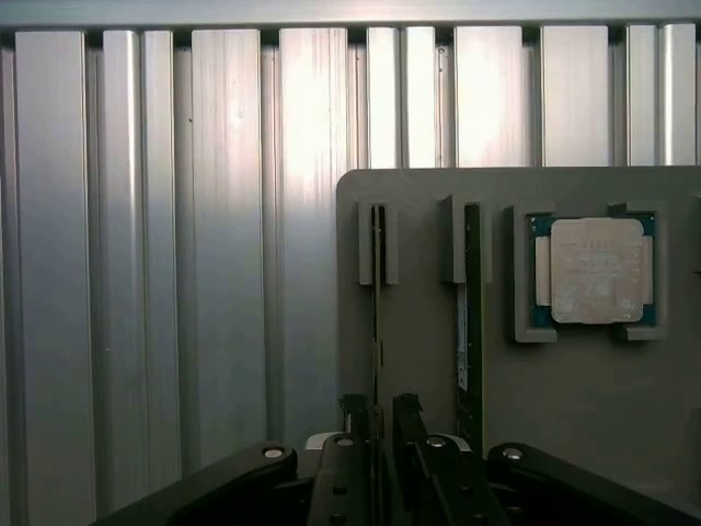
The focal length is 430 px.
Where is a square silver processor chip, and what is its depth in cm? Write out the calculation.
Pixel: (597, 279)
Edges: (596, 218), (597, 323)
Apparent span = √((597 - 596)² + (323 - 218)²) = 105 px
Physical span ≈ 4.3 cm
Distance = focal length × physical span / apparent span = 430 × 4.3 / 105 = 17.6 cm
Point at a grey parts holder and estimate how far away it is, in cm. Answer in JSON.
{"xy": [607, 402], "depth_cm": 18.8}
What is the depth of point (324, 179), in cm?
19.4
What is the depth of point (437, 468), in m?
0.090
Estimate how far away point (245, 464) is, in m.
0.092
